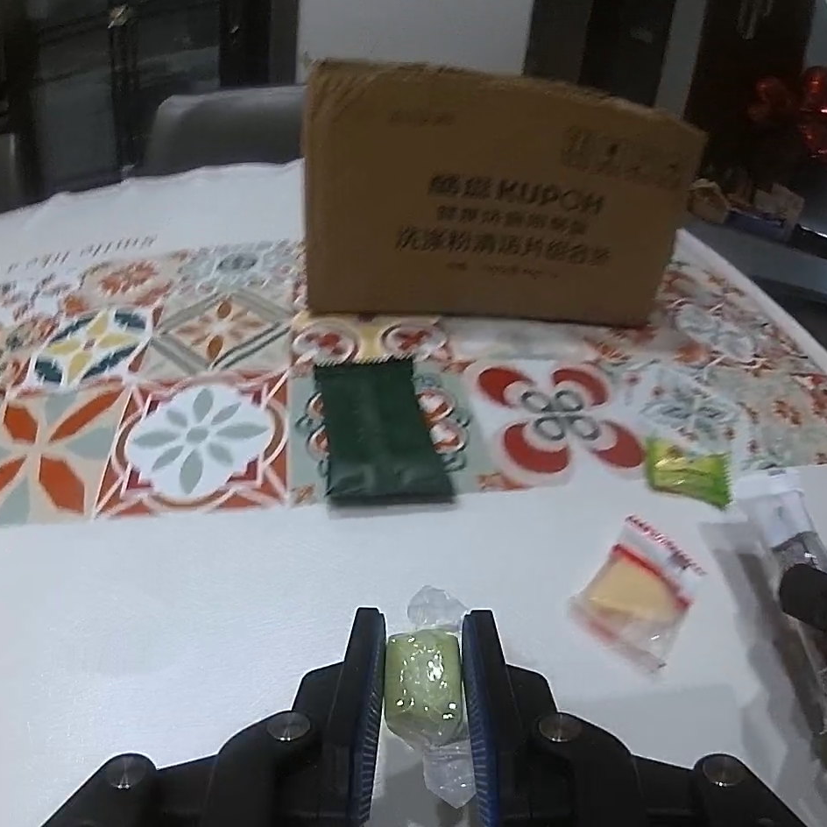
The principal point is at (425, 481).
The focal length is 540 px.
Estimate where the dark green packet is relative to the camera in 3D, returning x, y, z in inches with axes x right, y down, z forward.
-0.7, -0.5, 8.9
